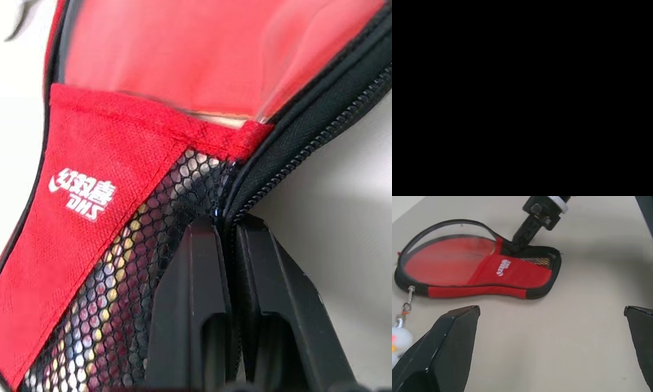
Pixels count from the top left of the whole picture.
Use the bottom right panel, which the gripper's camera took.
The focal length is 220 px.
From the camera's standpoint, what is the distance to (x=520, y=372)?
240 millimetres

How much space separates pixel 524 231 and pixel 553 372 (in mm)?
220

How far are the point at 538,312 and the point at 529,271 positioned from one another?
0.232 feet

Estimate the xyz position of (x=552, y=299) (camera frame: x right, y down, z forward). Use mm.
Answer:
(41, 8, 309)

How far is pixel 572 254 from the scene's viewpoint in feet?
1.230

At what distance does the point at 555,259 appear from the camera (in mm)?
353

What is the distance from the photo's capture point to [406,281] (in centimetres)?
33.7

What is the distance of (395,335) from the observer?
0.840 ft

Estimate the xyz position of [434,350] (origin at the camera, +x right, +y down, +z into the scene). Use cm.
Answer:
(-2.4, 1.6, 6.4)

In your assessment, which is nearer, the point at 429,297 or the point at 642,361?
the point at 642,361

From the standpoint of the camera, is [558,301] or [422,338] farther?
[558,301]

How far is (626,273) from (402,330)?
1.029 feet

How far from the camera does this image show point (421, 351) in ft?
0.210

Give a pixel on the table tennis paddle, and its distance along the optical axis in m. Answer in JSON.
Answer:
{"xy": [448, 256], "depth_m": 0.392}

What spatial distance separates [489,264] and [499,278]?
0.134ft

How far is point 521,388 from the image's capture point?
0.229 meters

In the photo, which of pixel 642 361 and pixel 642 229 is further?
pixel 642 229

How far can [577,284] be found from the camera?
32.4 cm
